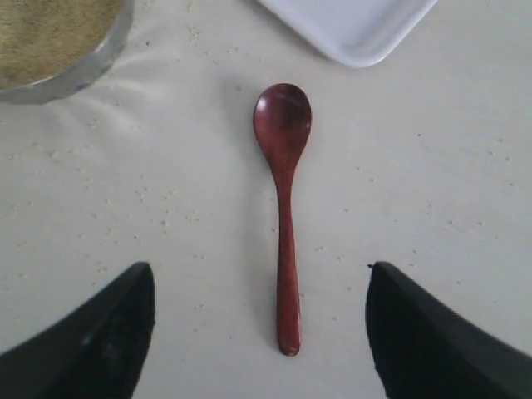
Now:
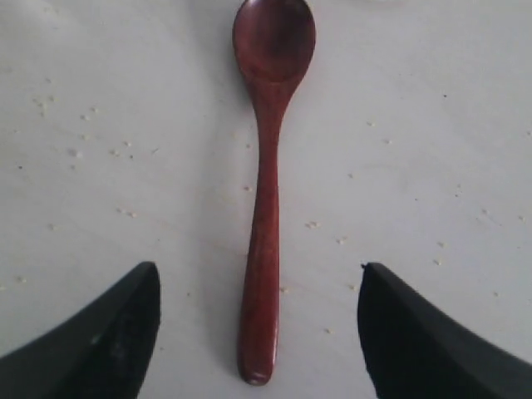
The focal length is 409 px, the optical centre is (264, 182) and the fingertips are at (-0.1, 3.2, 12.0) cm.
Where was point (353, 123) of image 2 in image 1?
[346, 170]
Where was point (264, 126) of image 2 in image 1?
[280, 185]
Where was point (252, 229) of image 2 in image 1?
[278, 258]
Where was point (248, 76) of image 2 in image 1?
[265, 152]
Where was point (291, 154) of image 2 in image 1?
[301, 200]
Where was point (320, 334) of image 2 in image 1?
[330, 321]
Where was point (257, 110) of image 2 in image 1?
[274, 175]
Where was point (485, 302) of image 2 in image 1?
[450, 289]
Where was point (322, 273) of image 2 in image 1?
[329, 281]
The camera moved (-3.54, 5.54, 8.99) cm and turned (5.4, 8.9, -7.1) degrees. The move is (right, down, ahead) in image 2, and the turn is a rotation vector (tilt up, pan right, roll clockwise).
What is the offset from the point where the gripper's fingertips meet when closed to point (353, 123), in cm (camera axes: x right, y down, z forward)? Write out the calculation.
Same point in image 1: (346, 170)
Lens distortion: small
Without the rotation = (346, 170) rotated by (-5.4, -8.9, 7.1) degrees = (280, 215)
Shift in y = 215 - 123 = 92 px
Pixels from centre = 215 - 182 = 33 px
Depth = (focal length × move down - pixels from centre × move ahead) / shift = (409 × 5.54 - 33 × 8.99) / 92 = (2265.86 - 296.67) / 92 = 1969.19 / 92 = 21.4 cm
Right of the camera = (x - centre x) × depth / focal length = (353 - 264) × 21.4 / 409 = 4.7 cm
Down from the camera = (y - centre y) × depth / focal length = (123 - 182) × 21.4 / 409 = -3.1 cm
Offset = (right, down, depth) - fingertips = (4.7, -3.1, 21.4) - (-0.1, 3.2, 12.0) = (4.8, -6.3, 9.4) cm
Is that point where the fingertips would close? no
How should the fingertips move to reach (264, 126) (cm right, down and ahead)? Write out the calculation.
Same point in image 1: (280, 185)
Lens distortion: small
Without the rotation = (280, 185) rotated by (-5.4, -8.9, 7.1) degrees = (213, 222)
Shift in y = 222 - 126 = 96 px
Pixels from centre = 222 - 182 = 40 px
Depth = (focal length × move down - pixels from centre × move ahead) / shift = (409 × 5.54 - 40 × 8.99) / 96 = (2265.86 - 359.6) / 96 = 1906.26 / 96 = 19.9 cm
Right of the camera = (x - centre x) × depth / focal length = (264 - 264) × 19.9 / 409 = 0.0 cm
Down from the camera = (y - centre y) × depth / focal length = (126 - 182) × 19.9 / 409 = -2.7 cm
Offset = (right, down, depth) - fingertips = (0.0, -2.7, 19.9) - (-0.1, 3.2, 12.0) = (0.1, -5.9, 7.9) cm
Is that point where the fingertips would close? no
